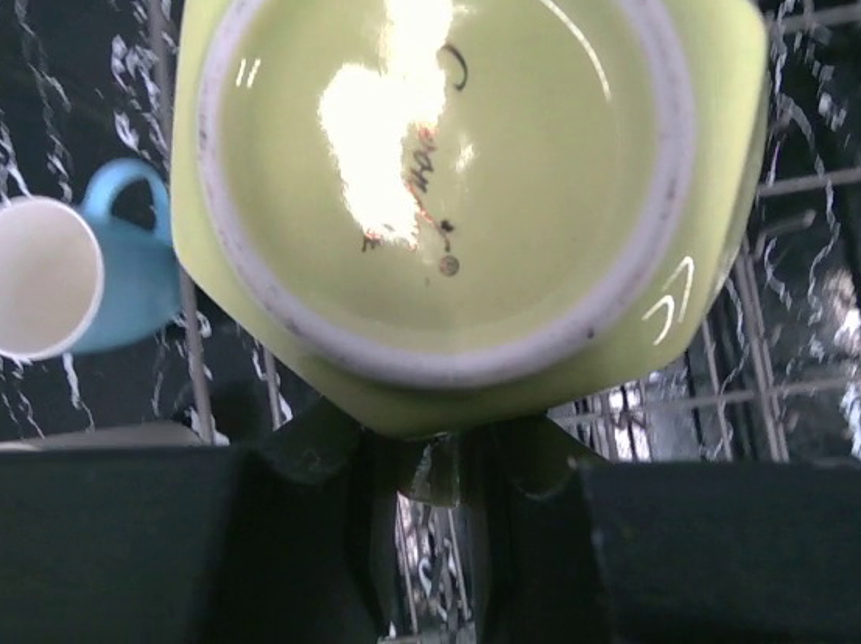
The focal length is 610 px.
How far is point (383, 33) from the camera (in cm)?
7.4
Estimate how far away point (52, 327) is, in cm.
32.9
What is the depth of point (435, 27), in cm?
7.3
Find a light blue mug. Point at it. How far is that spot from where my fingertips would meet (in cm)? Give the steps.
Where the fingertips would meet: at (435, 355), depth ~ 14.9 cm
Light blue mug: at (58, 279), depth ~ 35.9 cm
Forward = object depth - fingertip depth = 35.9 - 14.9 = 21.0 cm
Right of the fingertips ~ -22.7 cm
Down from the fingertips ~ -1.8 cm
Distance = sqrt(forward**2 + right**2 + down**2) = sqrt(21.0**2 + (-22.7)**2 + (-1.8)**2) = 31.0 cm
